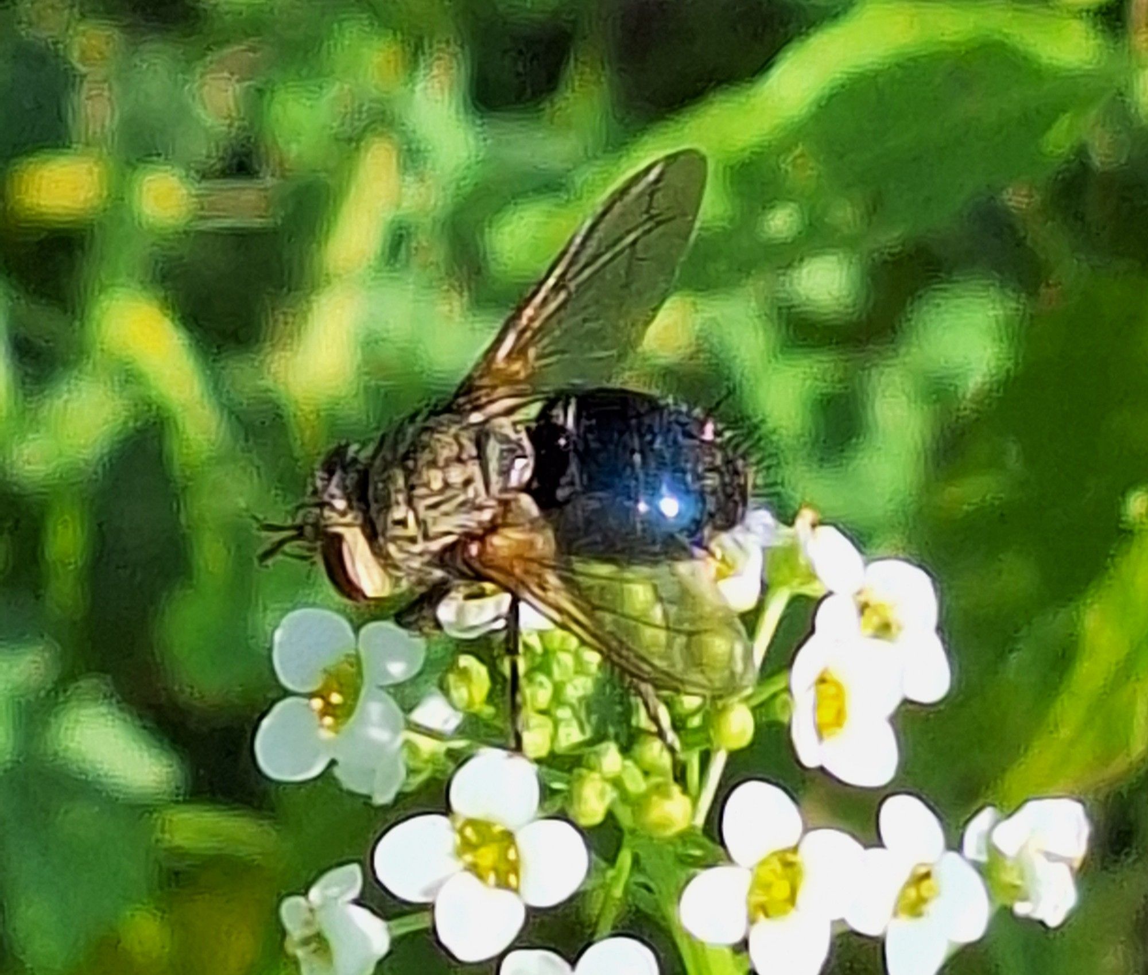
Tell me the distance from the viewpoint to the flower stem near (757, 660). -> 7.8 centimeters
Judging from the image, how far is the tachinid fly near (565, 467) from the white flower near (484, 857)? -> 1.0 centimeters
